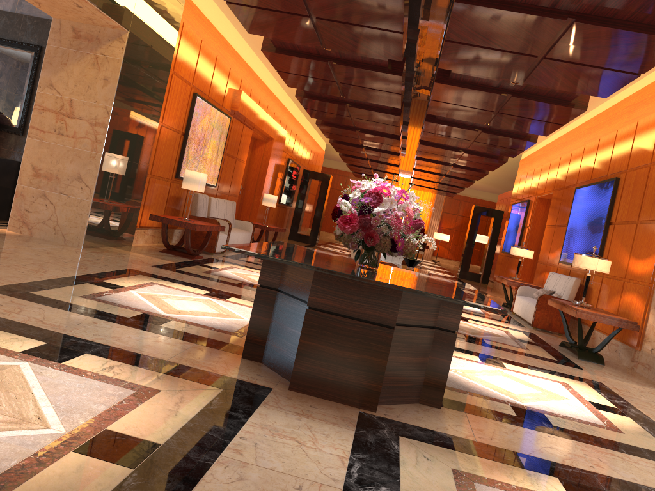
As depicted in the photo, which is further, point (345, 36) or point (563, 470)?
point (345, 36)

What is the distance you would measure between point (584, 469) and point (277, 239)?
1559 centimetres

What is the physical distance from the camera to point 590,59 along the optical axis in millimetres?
6049

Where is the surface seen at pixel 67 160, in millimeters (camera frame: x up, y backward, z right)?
(772, -7048, -3233)

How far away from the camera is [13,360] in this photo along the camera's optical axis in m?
2.79

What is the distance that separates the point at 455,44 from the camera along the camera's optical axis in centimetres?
650

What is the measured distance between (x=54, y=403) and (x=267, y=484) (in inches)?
39.4

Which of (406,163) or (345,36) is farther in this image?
(406,163)

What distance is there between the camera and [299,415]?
290 centimetres

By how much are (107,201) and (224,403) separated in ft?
17.1

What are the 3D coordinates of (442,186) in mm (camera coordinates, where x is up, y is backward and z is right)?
(1484, -23047, 4669)

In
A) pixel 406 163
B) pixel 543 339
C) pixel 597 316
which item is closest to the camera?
pixel 597 316

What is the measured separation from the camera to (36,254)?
588 cm

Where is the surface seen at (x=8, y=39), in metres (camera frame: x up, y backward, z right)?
(2.67, -8.28, -4.66)

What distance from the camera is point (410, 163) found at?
24970 mm

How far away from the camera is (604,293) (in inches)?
327

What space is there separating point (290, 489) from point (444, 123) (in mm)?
9720

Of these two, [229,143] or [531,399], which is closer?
[531,399]

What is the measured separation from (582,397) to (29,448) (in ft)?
14.1

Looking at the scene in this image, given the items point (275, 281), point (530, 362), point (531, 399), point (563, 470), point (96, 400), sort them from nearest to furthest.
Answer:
point (96, 400), point (563, 470), point (275, 281), point (531, 399), point (530, 362)

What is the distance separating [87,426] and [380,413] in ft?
5.25

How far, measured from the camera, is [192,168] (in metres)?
9.97

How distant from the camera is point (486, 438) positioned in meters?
3.19
